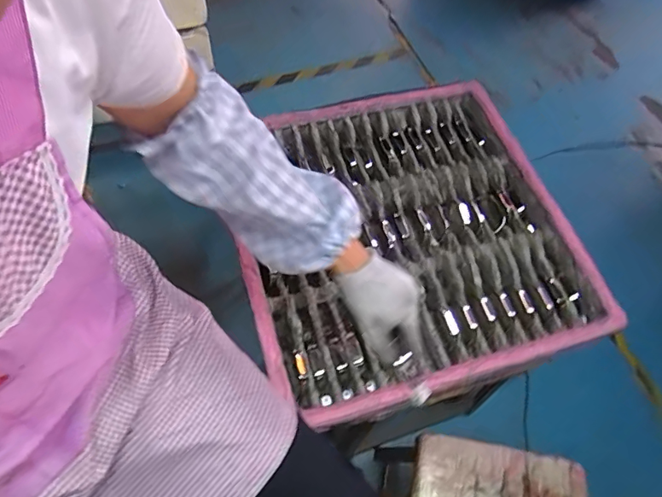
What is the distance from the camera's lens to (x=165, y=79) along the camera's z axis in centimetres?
37.8

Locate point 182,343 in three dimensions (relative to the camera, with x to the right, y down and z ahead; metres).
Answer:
(-0.159, 0.102, 0.519)

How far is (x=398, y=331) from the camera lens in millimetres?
509

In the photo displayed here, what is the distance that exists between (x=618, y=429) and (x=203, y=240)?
4.236 ft

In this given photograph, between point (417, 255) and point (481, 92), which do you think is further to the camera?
point (481, 92)

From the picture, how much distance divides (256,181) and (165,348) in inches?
7.84

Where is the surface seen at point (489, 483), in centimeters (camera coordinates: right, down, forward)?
(26.2, 38.8, 80.0)

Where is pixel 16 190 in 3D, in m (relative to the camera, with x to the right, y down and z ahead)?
(-0.164, -0.031, 0.253)

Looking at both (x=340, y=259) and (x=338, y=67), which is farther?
(x=338, y=67)

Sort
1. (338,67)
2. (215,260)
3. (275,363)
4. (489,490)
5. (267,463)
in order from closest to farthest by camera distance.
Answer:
(267,463) → (275,363) → (489,490) → (215,260) → (338,67)

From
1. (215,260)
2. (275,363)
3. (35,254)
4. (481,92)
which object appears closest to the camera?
(35,254)

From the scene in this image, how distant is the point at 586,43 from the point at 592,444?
1.49m

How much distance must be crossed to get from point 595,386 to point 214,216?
1.20m

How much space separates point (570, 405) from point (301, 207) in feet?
4.39

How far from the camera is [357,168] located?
90.0 centimetres

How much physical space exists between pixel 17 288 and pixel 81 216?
0.179 feet

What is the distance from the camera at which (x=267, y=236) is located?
53.1cm

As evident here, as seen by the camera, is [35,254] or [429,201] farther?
[429,201]

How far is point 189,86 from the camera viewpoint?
43.7 centimetres

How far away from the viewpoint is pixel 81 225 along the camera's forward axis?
0.996 feet

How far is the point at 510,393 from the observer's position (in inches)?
59.42

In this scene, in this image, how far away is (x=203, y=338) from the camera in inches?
21.79

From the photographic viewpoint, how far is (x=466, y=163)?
92.3 cm
